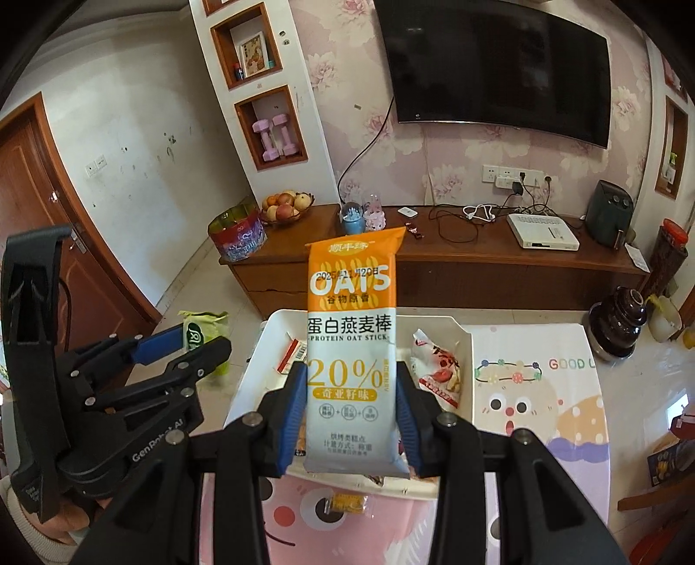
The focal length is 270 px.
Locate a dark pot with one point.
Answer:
(621, 317)

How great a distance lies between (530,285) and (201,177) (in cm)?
265.5

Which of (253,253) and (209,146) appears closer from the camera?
(253,253)

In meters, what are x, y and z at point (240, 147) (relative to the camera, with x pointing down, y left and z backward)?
(-0.752, 0.536, -1.081)

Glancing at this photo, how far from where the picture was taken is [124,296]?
1480mm

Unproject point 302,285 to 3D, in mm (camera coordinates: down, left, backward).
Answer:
(-59, 201, -1154)

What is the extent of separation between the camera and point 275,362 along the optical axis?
1.415 feet

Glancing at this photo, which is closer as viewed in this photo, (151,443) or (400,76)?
(151,443)

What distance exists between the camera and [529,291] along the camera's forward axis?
105.0cm

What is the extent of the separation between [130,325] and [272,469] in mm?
2243

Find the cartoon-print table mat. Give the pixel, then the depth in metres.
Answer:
[542, 404], 0.308 metres

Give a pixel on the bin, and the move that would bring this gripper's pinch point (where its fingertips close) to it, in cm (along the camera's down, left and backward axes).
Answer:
(467, 370), offset (5.6, -15.5, -18.6)

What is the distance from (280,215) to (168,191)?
1.430 meters

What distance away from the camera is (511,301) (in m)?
1.133

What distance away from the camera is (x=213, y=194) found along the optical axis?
2217mm

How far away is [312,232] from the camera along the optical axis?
1097mm

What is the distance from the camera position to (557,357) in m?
0.349

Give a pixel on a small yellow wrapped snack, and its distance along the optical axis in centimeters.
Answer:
(345, 506), 26.9 centimeters

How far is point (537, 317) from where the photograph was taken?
1123mm

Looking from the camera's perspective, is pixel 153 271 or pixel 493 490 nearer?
pixel 493 490

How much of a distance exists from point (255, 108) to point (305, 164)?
0.420 metres
